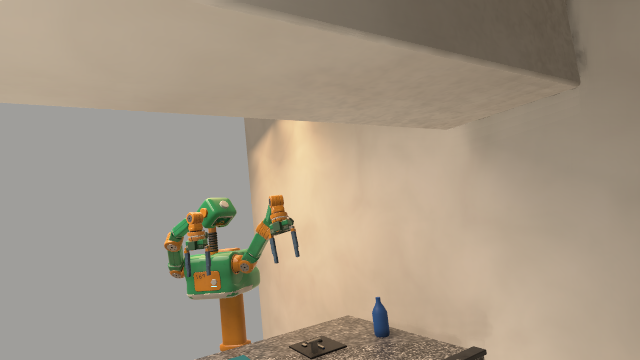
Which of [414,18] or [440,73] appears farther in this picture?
[440,73]

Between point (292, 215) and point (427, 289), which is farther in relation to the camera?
point (292, 215)

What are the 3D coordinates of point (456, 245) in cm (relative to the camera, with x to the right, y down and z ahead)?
(52.3, 25.1, 137.9)

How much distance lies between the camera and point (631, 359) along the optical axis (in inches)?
36.80

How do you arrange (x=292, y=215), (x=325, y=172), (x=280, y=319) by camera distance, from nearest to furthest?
(x=325, y=172), (x=292, y=215), (x=280, y=319)

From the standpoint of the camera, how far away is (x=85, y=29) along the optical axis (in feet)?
1.506

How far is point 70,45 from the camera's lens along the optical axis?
0.492m

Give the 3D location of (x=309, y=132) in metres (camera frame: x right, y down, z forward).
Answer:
(-0.067, -0.302, 2.286)

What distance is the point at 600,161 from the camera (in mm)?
977

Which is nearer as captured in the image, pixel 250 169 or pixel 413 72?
pixel 413 72

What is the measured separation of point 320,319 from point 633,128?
1847 millimetres

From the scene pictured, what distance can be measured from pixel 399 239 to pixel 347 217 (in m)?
0.400

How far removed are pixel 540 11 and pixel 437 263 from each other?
3.114 feet

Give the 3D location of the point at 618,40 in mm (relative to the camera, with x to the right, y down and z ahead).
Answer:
(775, -362, 935)

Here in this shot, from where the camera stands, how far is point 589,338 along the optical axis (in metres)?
1.014

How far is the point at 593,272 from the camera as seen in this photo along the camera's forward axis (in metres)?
1.000

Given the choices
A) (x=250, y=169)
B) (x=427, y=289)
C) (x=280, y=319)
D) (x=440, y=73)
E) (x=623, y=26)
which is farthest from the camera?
(x=250, y=169)

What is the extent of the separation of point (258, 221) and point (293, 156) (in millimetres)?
843

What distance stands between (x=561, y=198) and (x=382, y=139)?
0.809m

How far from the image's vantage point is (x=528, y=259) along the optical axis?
3.772ft

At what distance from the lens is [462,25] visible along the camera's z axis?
698 mm

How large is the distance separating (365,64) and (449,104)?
41.8cm

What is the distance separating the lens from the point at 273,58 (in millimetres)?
596
